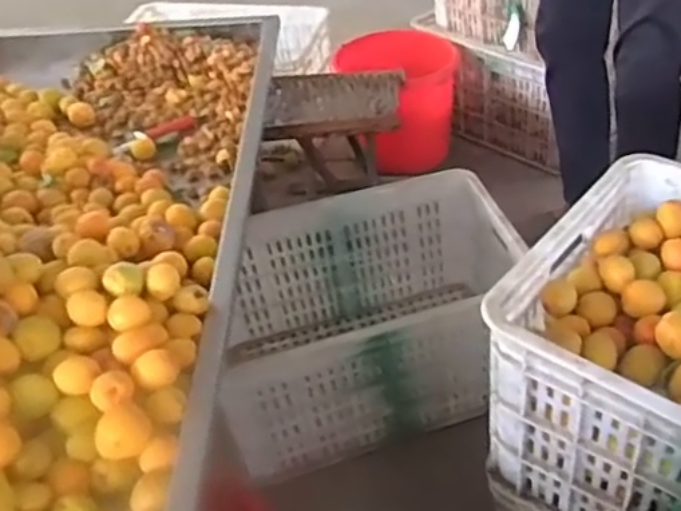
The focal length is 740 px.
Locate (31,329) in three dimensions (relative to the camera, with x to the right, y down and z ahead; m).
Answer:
(-0.311, 0.078, 0.845)

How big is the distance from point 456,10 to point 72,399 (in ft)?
4.614

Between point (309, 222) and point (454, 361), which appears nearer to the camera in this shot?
point (454, 361)

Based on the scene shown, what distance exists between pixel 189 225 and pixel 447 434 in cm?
55.4

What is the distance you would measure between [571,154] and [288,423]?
81.4 cm

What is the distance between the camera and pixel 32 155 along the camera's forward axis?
1262 mm

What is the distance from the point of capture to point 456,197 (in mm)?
1407

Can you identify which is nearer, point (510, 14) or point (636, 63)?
point (636, 63)

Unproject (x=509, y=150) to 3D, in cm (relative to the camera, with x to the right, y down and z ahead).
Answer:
(45.7, -28.1, 194.2)

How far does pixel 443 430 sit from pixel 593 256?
544mm

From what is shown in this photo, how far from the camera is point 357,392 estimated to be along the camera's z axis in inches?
46.18

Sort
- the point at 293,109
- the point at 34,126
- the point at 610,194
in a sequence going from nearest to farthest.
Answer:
the point at 610,194 → the point at 34,126 → the point at 293,109

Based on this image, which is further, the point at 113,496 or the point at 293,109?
the point at 293,109

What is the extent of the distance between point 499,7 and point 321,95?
18.87 inches

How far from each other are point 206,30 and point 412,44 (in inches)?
20.37

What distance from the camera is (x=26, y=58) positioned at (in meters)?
1.644

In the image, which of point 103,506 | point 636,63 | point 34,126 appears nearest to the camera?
point 103,506

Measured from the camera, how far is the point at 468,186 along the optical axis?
1.370 meters

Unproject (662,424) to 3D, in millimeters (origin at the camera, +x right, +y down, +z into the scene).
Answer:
(278, 146, 597)

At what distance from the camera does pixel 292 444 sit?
1.203 meters

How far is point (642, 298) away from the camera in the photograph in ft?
2.436

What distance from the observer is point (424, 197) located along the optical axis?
4.647 feet

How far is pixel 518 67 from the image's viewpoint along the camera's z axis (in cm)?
177.3
